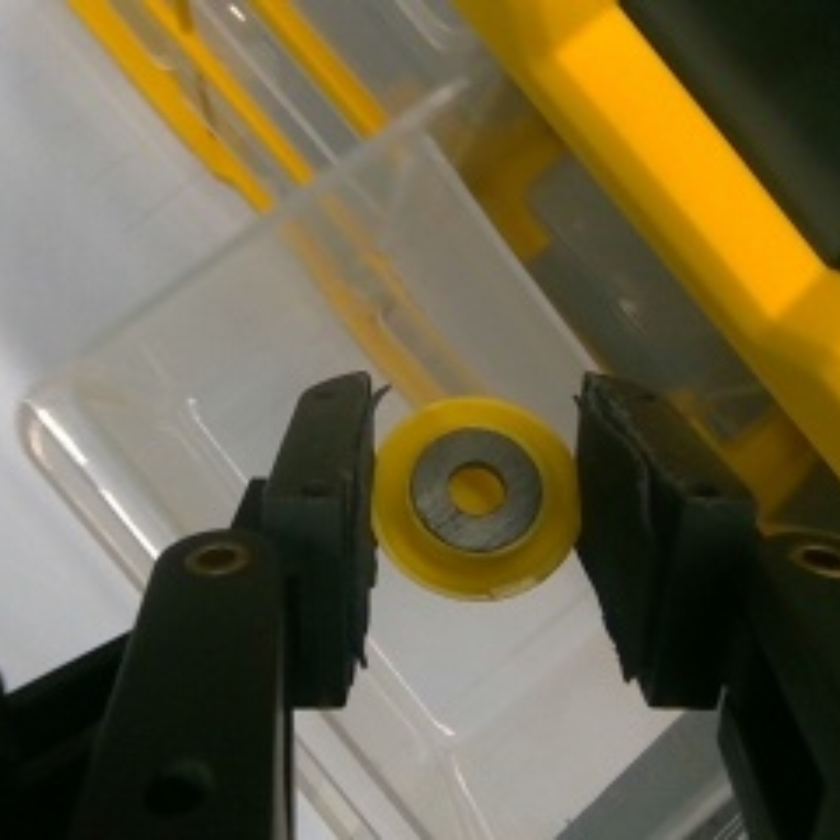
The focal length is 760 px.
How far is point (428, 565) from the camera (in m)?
0.087
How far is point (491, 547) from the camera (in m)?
0.087
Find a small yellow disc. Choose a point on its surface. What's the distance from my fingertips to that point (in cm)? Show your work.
Where the fingertips would meet: at (475, 464), depth ≈ 11.2 cm
Small yellow disc: at (474, 505), depth ≈ 8.8 cm
Forward = object depth − fingertip depth = 8.8 − 11.2 = -2.4 cm
Right of the fingertips ≈ -0.2 cm
Down from the fingertips ≈ 0.3 cm
Total distance = √(forward² + right² + down²) = √((-2.4)² + (-0.2)² + 0.3²) = 2.4 cm
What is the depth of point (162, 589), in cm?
6.6
